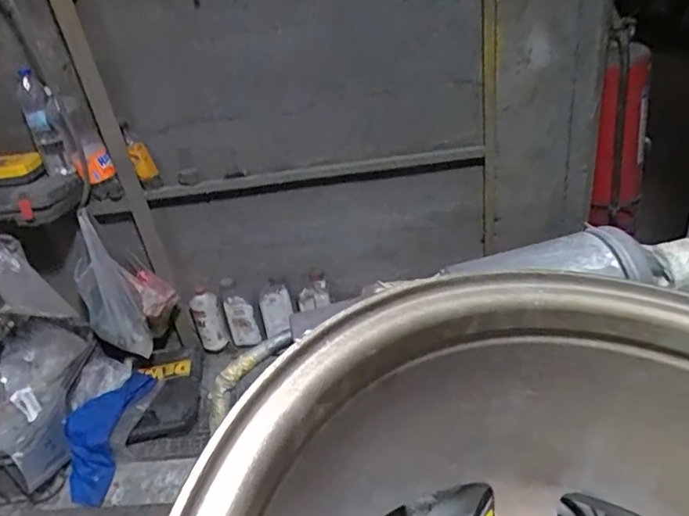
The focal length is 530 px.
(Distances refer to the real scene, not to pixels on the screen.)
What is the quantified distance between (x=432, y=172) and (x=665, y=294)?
3.527 feet

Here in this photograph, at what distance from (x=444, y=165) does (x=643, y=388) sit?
3.507 ft

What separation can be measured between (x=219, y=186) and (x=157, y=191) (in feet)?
0.521

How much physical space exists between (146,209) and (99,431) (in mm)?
572

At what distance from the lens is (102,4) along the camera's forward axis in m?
1.124

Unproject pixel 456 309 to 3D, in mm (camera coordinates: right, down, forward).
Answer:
(62, 28, 297)

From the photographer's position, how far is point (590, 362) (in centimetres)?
34.4

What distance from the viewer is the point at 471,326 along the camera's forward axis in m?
0.304

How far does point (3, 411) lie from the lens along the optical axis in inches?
51.01

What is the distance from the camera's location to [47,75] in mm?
1166

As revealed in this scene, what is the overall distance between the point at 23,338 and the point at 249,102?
90.0 cm

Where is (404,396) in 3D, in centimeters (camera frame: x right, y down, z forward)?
(3.5, 8.0, 30.9)

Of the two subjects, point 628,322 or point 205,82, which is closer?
point 628,322

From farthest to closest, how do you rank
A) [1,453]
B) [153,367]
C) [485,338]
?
[153,367]
[1,453]
[485,338]

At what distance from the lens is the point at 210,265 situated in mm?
1444

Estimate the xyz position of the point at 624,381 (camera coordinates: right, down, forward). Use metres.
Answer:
(0.181, 0.080, 0.349)

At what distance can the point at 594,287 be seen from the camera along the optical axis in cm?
32.8

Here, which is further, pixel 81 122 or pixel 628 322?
pixel 81 122

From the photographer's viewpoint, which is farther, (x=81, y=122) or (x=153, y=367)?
(x=153, y=367)

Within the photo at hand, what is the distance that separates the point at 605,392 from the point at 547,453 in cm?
5.9

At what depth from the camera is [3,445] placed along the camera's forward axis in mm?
1190

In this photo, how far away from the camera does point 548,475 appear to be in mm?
374

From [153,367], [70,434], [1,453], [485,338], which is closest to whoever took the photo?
[485,338]
